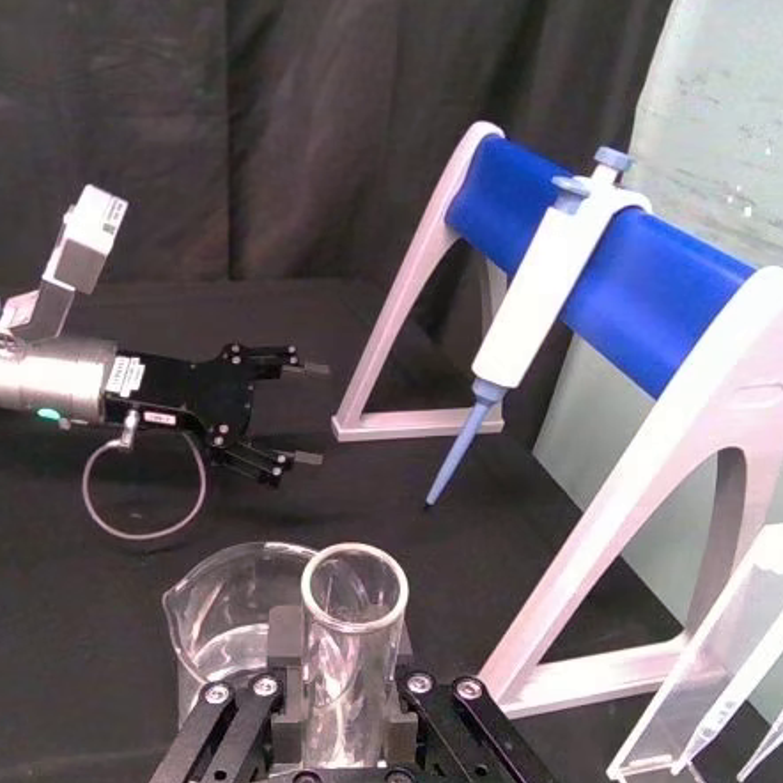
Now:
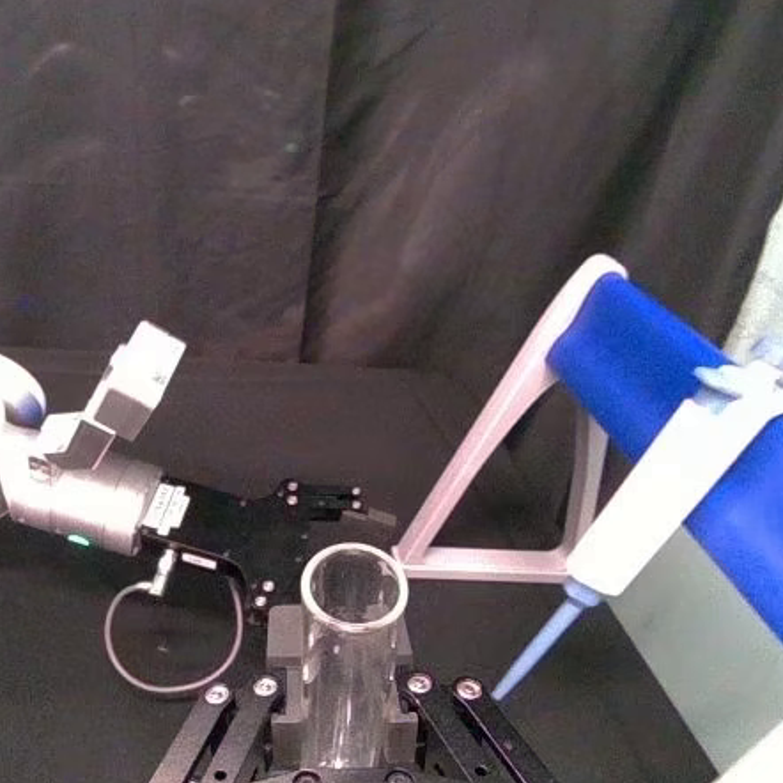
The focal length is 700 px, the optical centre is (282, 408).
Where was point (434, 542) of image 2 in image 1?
[368, 408]
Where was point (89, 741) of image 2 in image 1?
[81, 590]
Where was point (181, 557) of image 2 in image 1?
[143, 416]
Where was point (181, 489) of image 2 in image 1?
[136, 359]
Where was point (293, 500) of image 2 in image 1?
[237, 360]
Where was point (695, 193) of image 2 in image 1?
[569, 84]
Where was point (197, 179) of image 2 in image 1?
[112, 106]
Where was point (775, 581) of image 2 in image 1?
[626, 337]
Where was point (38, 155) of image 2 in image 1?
out of view
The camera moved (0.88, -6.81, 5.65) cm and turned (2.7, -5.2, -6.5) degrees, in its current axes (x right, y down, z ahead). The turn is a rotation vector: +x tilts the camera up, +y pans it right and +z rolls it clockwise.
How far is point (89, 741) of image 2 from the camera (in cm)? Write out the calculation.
Match in image 1: (81, 590)
Lens distortion: small
Without the rotation = (81, 590) rotated by (-2.7, 5.2, 6.5) degrees = (125, 601)
Shift in y = 601 - 741 = -140 px
Pixels from centre = 601 - 408 = 193 px
Depth = (focal length × move down - pixels from centre × move ahead) / shift = (700 × (-6.81) - 193 × 5.65) / (-140) = (-4767 - 1090.45) / (-140) = -5857.45 / (-140) = 41.8 cm
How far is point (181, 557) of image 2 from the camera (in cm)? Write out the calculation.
Match in image 1: (143, 416)
Lens distortion: small
Without the rotation = (143, 416) rotated by (-2.7, 5.2, 6.5) degrees = (206, 437)
Shift in y = 437 - 557 = -120 px
Pixels from centre = 437 - 408 = 29 px
Depth = (focal length × move down - pixels from centre × move ahead) / shift = (700 × (-6.81) - 29 × 5.65) / (-120) = (-4767 - 163.85) / (-120) = -4930.85 / (-120) = 41.1 cm
